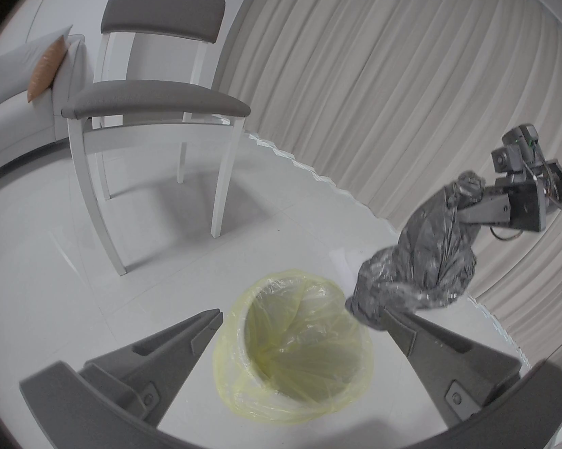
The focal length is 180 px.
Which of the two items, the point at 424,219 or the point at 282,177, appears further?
the point at 282,177

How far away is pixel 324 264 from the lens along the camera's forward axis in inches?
28.54

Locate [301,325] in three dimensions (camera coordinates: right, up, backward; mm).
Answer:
(41, -221, -350)

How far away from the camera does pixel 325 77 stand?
1.119 m

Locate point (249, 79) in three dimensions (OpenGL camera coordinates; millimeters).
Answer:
(-336, 1395, -1398)

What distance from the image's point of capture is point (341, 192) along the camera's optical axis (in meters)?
1.363

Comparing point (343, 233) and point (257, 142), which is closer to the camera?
point (343, 233)

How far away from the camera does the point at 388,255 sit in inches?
5.93

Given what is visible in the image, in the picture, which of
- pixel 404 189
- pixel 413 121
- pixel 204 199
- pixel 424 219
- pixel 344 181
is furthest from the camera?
pixel 344 181

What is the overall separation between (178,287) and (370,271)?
50.4 centimetres

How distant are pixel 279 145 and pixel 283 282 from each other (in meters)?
1.462

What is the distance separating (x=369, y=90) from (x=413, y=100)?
1.029 feet

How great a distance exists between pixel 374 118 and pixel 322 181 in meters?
0.631

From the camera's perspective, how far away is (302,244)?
77.0 cm

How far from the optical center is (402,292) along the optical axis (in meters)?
0.123

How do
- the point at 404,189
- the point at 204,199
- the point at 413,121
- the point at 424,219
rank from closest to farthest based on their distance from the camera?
the point at 424,219
the point at 204,199
the point at 413,121
the point at 404,189

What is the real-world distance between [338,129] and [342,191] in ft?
1.625

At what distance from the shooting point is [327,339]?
12.32 inches

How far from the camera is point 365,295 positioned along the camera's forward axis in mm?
154

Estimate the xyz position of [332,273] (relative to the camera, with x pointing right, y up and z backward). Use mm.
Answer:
(214, -204, -699)

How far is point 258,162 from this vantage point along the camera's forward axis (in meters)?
1.229

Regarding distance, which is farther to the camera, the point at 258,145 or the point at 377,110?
the point at 258,145

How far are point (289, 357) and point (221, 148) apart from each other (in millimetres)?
1301
